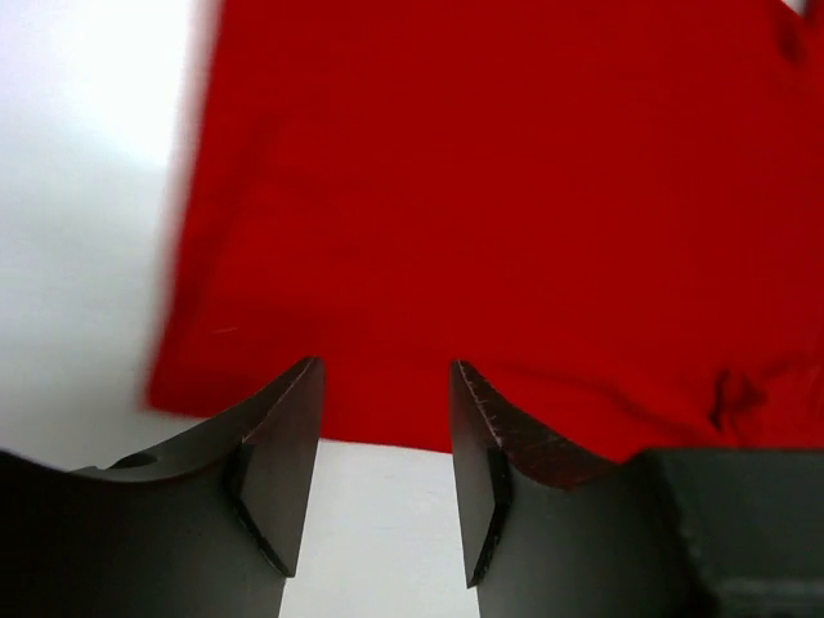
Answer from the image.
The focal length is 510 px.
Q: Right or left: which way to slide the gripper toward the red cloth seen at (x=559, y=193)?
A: Right.
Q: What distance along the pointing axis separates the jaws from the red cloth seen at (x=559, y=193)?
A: About 148 mm along the axis.
